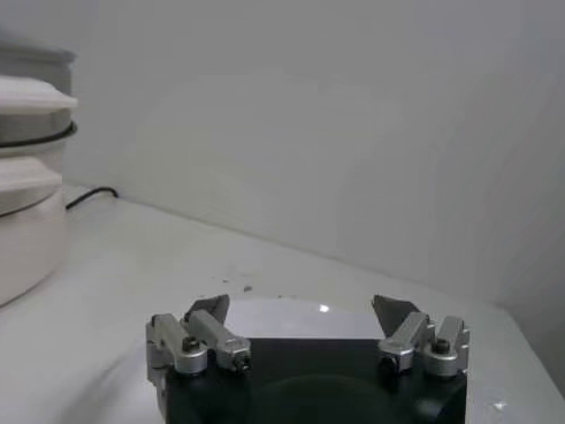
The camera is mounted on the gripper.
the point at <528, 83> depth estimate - 44.0 centimetres
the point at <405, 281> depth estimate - 55.3 centimetres
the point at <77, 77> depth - 60.6 centimetres
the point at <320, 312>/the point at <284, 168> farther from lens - the point at <284, 168>
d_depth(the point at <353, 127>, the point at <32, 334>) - 19.1 centimetres
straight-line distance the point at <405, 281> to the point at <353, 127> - 23.7 centimetres
